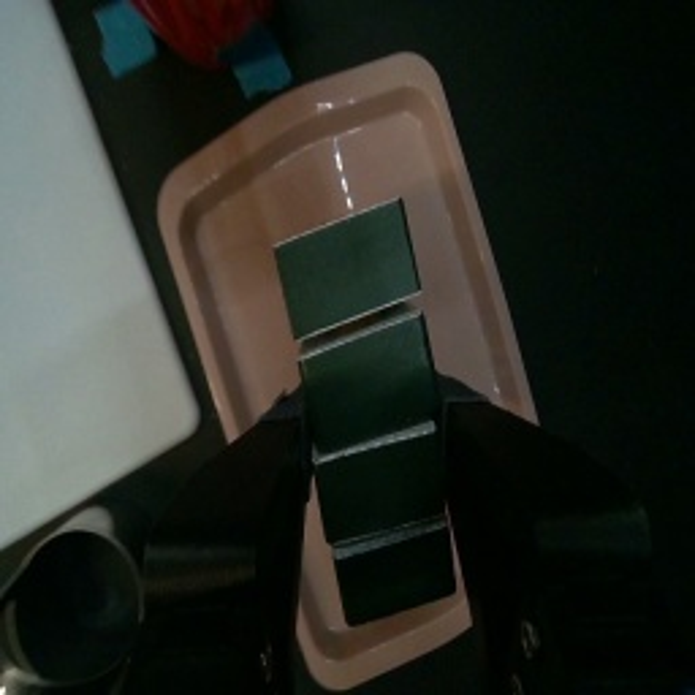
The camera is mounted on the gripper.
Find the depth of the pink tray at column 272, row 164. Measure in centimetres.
roughly 21.1 cm
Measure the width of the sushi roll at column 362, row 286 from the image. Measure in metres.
roughly 0.036 m
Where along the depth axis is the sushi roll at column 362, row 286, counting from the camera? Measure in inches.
roughly 4.3 in
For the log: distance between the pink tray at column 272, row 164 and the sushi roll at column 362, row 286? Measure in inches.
roughly 4.8 in
